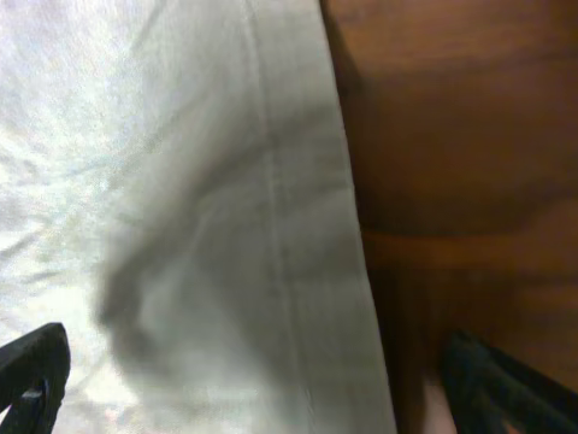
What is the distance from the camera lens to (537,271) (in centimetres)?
9.7

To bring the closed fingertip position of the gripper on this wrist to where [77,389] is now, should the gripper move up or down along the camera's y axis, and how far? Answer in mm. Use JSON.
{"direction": "down", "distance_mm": 26}

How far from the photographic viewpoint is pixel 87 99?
120 millimetres

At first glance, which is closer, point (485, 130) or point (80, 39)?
point (485, 130)

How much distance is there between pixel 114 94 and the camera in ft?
0.385

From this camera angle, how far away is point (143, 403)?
125mm

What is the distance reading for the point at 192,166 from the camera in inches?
4.48

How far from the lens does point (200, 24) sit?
0.360 feet

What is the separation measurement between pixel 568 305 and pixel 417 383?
40mm

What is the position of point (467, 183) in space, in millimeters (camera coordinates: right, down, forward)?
(43, -8, 99)

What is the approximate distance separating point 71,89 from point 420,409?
0.140 metres

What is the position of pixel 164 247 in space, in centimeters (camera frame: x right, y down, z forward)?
(-3.9, 0.9, 11.8)

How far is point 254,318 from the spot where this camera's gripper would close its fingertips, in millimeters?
20

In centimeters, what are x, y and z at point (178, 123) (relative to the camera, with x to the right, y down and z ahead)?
(-3.3, -2.8, 11.4)

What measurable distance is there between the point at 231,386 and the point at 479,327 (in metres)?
0.071

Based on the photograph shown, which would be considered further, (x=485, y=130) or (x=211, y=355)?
(x=211, y=355)

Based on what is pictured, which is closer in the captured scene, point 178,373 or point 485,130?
point 485,130

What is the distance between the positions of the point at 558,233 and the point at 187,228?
95mm

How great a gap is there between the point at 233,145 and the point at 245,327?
0.053m

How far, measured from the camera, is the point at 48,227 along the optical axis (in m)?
0.127

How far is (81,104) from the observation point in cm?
12.0

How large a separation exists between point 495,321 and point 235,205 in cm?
7.3

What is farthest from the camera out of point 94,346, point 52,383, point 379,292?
point 94,346

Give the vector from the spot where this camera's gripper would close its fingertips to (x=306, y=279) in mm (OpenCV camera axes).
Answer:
(13, -17, 15)

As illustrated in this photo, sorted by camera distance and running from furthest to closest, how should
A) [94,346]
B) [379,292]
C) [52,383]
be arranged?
[94,346]
[379,292]
[52,383]

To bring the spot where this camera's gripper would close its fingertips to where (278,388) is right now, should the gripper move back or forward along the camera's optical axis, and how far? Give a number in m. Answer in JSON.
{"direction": "forward", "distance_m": 0.019}

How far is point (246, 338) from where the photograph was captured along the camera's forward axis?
11.5 centimetres
